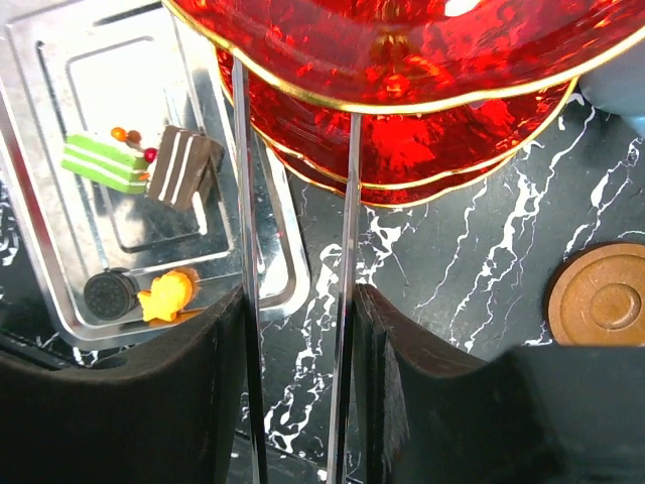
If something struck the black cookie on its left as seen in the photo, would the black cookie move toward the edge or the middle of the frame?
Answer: the middle
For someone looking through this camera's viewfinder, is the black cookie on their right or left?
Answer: left
